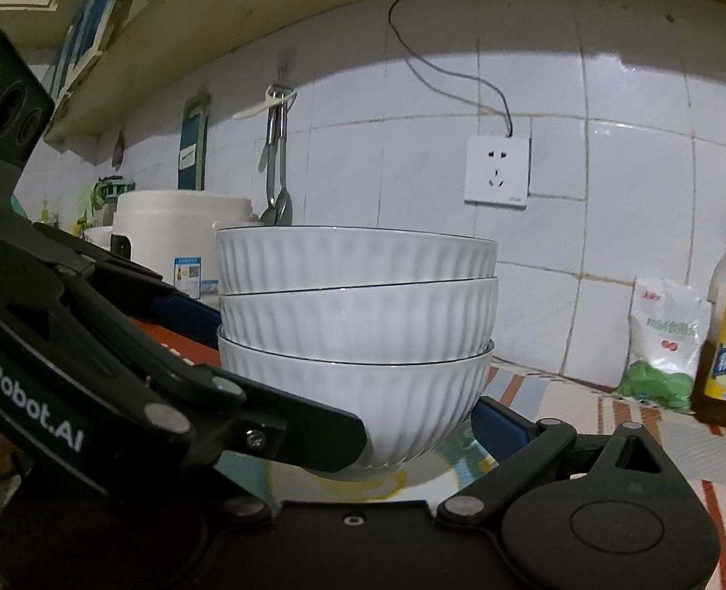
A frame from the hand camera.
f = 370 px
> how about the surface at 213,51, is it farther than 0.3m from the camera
yes
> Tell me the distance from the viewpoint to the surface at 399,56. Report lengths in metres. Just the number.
0.507
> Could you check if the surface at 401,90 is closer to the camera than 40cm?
no
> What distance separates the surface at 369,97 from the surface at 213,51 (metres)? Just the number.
0.483
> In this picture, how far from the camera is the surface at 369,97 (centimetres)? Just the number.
54.8
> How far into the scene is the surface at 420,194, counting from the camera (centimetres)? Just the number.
52.8
